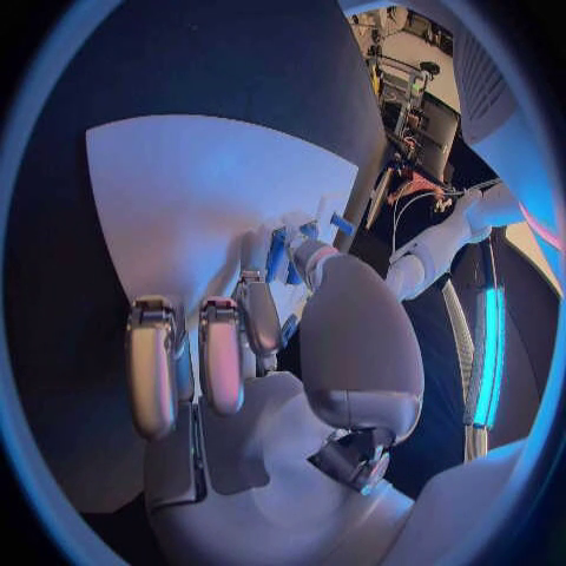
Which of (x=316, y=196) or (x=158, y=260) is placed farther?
(x=316, y=196)

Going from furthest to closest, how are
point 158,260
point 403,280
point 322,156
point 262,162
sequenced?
1. point 403,280
2. point 322,156
3. point 262,162
4. point 158,260

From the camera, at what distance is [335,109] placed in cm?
13.8

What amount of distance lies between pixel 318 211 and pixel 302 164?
3.47 inches

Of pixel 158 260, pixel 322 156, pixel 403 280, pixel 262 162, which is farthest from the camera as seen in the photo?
pixel 403 280

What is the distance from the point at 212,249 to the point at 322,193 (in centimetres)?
16.9

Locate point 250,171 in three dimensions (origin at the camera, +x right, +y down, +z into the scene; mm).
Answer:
(-21, -63, 103)

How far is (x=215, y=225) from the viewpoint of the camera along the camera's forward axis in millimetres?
102

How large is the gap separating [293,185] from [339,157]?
11.6cm

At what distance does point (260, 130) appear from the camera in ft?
0.30

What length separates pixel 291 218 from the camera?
165mm

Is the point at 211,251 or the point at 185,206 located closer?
the point at 185,206

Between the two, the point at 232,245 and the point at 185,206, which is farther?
the point at 232,245

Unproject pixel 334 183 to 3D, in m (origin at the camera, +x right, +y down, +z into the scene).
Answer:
(0.086, -0.123, 0.225)

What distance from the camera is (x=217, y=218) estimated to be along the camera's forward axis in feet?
0.33

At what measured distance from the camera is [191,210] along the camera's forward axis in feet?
0.27

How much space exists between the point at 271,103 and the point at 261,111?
11mm

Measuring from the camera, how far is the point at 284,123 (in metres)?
0.10

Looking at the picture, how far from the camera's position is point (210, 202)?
0.297ft

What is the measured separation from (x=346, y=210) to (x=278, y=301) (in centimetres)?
25.0

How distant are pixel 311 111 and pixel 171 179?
13.2 centimetres

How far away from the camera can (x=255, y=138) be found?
3.59 inches

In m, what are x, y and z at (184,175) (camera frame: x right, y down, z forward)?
(-0.051, -0.045, 0.069)
